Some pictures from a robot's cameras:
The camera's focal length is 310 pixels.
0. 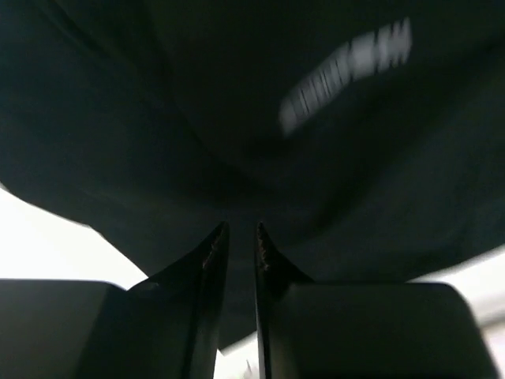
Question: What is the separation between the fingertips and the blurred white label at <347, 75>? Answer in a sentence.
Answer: The gap from the gripper tips to the blurred white label at <347, 75> is around 9 cm.

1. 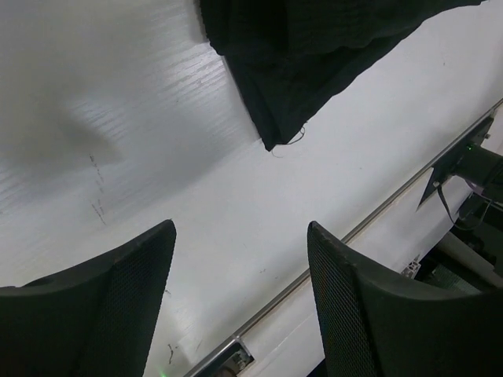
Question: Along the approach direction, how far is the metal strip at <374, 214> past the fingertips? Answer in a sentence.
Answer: The fingertips would draw even with the metal strip at <374, 214> after a forward move of 19 cm.

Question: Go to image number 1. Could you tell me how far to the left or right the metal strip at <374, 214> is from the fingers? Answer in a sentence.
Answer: The lateral shift required before the jaws line up with the metal strip at <374, 214> is 19 cm right.

